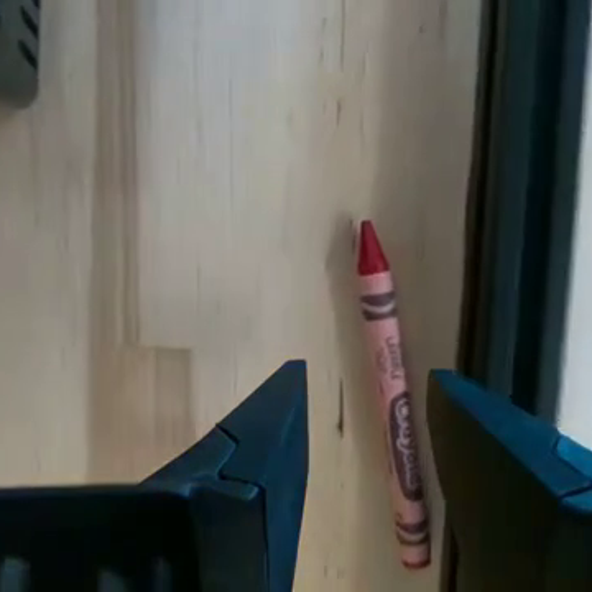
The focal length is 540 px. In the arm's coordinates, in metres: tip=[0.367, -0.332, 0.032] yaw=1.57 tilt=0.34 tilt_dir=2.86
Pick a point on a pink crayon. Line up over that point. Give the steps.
Pink crayon: pixel (374, 268)
Spot straight below the gripper: (359, 362)
Error right in the image ≈ 0.002 m
Error up in the image ≈ 0.025 m
Image right, in the arm's axes = (cos(yaw), sin(yaw)) = (cos(1.57), sin(1.57)) = (0.001, 1.000)
Image up, in the arm's axes = (-sin(yaw), cos(yaw)) = (-1.000, 0.001)
Move = error right × image right + error up × image up = 0.002 × (0.001, 1.000) + 0.025 × (-1.000, 0.001) = (-0.025, 0.002) m
Target = tip + move = (0.367, -0.332) + (-0.025, 0.002) = (0.342, -0.330) m
Distance to move = √((-0.025)² + 0.002²) = 0.025 m
Lined up to begin with (within 0.02 m)? 0.025 ≥ 0.02, so no
